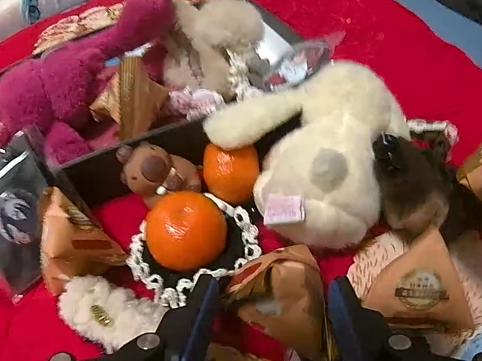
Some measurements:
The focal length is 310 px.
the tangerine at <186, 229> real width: 3.7 cm
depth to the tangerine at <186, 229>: 13.0 cm
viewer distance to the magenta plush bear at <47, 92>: 15.8 cm
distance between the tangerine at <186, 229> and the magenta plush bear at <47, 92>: 14.8 cm
